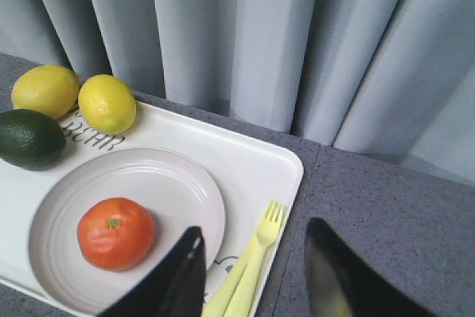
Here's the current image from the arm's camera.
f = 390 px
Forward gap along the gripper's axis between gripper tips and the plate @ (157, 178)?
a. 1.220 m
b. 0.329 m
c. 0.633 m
b. 0.329 m
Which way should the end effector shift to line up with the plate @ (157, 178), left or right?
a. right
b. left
b. left
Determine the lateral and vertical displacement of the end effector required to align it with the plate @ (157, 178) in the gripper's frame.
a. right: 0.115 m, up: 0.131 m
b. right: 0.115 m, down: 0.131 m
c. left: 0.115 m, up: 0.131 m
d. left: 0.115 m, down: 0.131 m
d. left: 0.115 m, down: 0.131 m
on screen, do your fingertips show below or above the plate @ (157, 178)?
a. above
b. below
b. below
